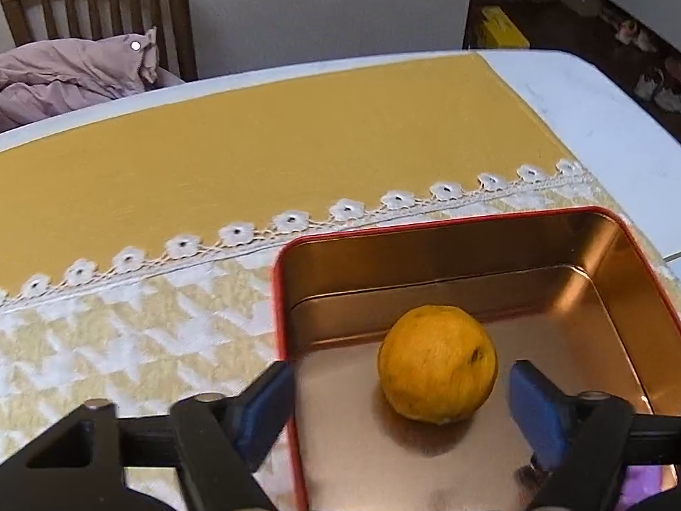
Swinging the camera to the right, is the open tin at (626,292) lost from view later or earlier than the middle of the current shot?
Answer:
later
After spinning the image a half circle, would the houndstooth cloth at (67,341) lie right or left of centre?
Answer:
right
